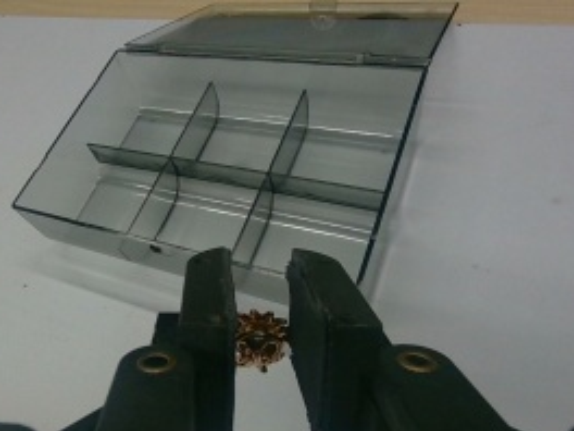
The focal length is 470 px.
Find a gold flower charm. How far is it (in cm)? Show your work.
Location: (261, 329)
Edges: (257, 366), (264, 314)
Size in the image = √((264 - 257)² + (366 - 314)²) = 52 px
Real size ≈ 1.2 cm
Distance from the camera = focal length · real size / size in the image = 470 · 1.2 / 52 = 10.8 cm
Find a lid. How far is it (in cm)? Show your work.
Location: (316, 31)
Edges: (164, 27), (440, 35)
Size in the image = √((440 - 164)² + (35 - 27)²) = 276 px
Real size ≈ 19.4 cm
Distance from the camera = focal length · real size / size in the image = 470 · 19.4 / 276 = 33.0 cm
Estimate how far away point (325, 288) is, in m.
0.087
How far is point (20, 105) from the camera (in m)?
0.373
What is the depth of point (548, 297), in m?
0.198
